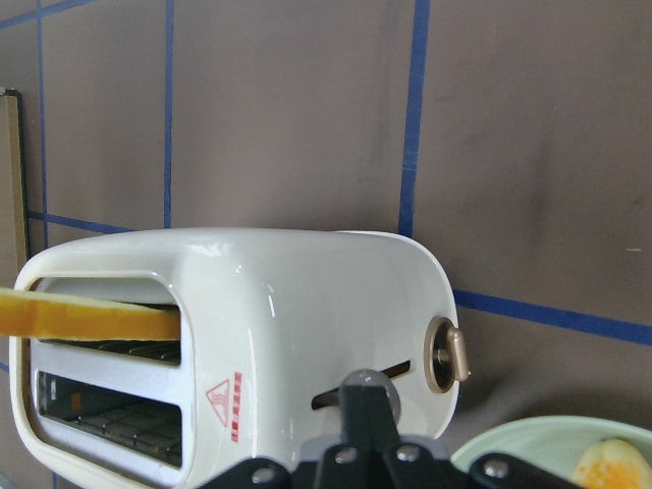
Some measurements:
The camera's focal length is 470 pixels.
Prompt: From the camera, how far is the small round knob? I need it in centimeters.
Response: ~24.2 cm

